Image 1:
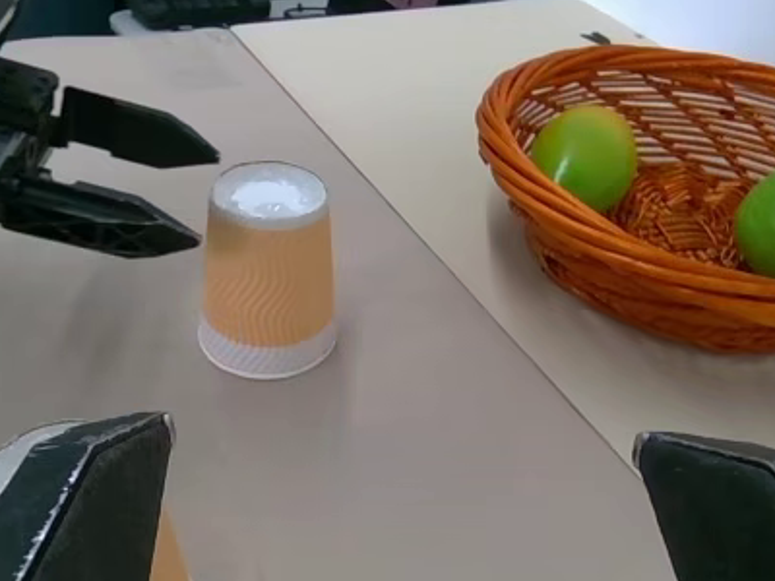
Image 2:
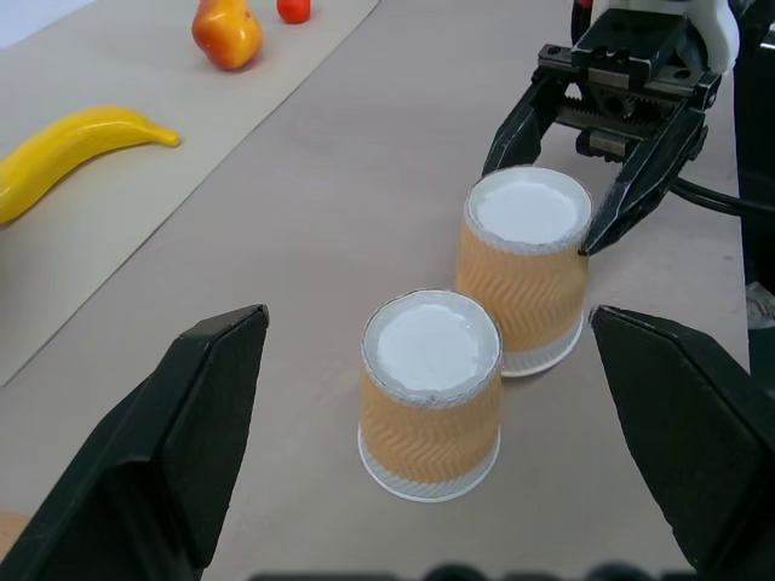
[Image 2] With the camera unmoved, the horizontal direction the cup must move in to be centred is left.
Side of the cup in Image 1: left.
